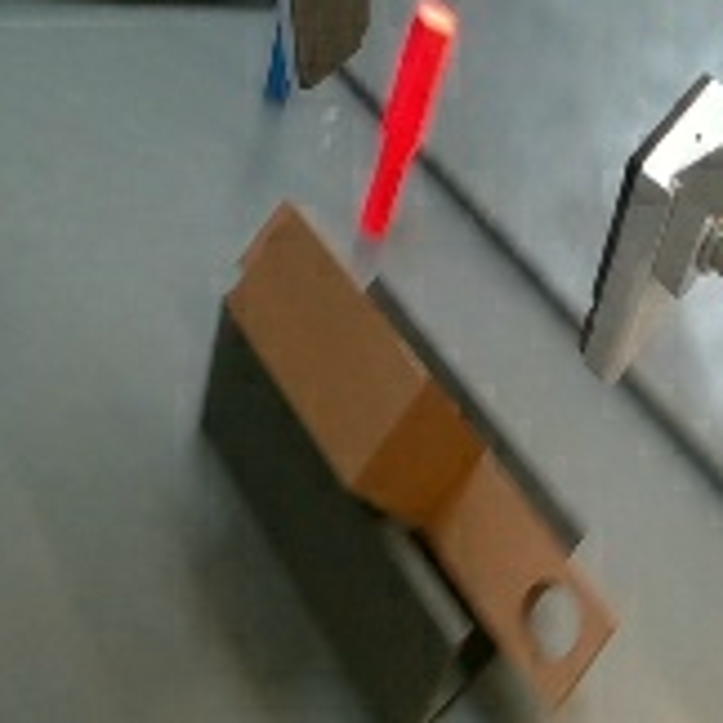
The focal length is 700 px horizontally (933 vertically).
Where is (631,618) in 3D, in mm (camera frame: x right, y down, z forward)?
(114, 81, 290)

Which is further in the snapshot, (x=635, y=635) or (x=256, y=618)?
(x=635, y=635)

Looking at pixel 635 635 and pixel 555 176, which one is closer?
pixel 635 635

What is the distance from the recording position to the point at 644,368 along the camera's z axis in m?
0.388

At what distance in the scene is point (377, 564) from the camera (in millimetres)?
211

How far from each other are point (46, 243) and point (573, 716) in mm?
257

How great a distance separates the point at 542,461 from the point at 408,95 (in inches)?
6.05

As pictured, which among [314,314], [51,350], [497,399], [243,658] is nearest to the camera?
[314,314]

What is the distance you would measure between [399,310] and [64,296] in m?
0.138

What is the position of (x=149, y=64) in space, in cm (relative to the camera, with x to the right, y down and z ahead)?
(-12.9, -13.7, 43.1)

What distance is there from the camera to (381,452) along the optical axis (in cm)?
18.5

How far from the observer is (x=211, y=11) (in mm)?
508

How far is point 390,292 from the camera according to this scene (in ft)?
0.996

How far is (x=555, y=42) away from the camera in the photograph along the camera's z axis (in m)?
0.459

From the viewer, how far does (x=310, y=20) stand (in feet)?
0.492

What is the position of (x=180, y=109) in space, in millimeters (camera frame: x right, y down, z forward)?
(-105, -111, 412)

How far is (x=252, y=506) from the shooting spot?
0.259 m

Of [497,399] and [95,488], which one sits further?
[497,399]

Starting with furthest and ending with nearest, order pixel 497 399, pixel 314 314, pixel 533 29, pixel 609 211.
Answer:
pixel 533 29 → pixel 609 211 → pixel 497 399 → pixel 314 314

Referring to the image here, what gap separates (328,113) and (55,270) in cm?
22.4

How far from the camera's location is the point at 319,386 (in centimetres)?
19.1

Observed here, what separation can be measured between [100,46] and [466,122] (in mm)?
234

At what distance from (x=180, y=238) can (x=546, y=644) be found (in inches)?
8.46
